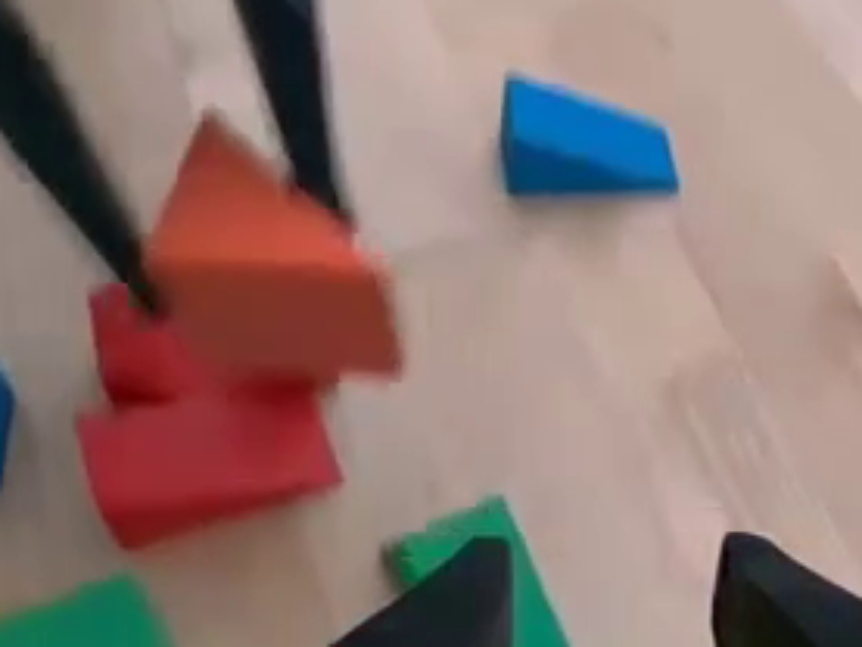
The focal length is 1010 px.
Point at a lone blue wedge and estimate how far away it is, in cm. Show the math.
Location: (583, 138)
Endpoints: (589, 97), (589, 194)
Size in pixels = 194 − 97 = 97 px
Physical size ≈ 3.4 cm
Depth = focal length × physical size / size in pixels = 1010 × 3.4 / 97 = 35.4 cm
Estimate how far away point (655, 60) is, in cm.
38.2
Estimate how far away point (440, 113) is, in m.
0.35
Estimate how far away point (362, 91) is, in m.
0.36
